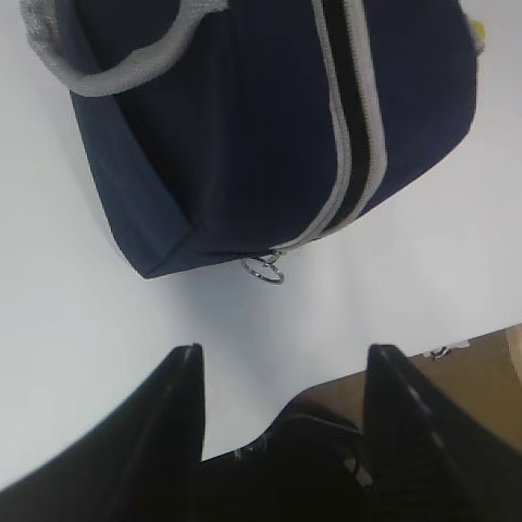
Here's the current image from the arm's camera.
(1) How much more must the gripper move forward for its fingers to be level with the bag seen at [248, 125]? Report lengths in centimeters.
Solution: 11.1
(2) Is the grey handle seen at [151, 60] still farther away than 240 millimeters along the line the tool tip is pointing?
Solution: No.
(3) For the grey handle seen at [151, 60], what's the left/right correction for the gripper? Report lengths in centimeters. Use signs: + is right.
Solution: -5.2
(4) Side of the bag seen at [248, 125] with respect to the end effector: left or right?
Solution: left
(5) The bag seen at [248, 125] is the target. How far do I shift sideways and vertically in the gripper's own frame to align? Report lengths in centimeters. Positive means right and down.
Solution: (-1.4, -4.4)
